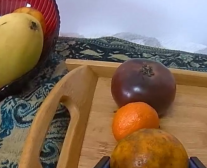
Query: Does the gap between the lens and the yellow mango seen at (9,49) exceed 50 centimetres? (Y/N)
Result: N
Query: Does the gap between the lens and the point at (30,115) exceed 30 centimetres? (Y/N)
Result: N
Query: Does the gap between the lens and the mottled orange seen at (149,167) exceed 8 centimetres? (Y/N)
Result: Y
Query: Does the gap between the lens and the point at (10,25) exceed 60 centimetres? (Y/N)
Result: N
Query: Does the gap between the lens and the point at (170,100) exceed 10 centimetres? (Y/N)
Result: Y
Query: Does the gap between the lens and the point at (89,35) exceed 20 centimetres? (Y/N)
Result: Y
